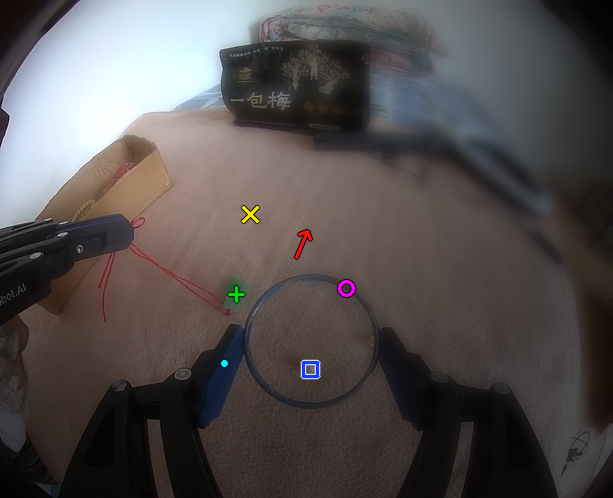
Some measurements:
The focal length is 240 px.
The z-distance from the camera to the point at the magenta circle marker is 13.1 centimetres.
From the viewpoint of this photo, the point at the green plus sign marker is 18.8 centimetres away.
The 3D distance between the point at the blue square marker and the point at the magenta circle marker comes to 6.7 centimetres.
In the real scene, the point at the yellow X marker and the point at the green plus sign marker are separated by 9.0 centimetres, point to point.
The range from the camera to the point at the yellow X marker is 23.6 centimetres.
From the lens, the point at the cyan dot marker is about 8.8 centimetres away.
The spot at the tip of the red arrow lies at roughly 22.4 centimetres from the camera.
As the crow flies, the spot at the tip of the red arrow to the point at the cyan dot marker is 15.8 centimetres.
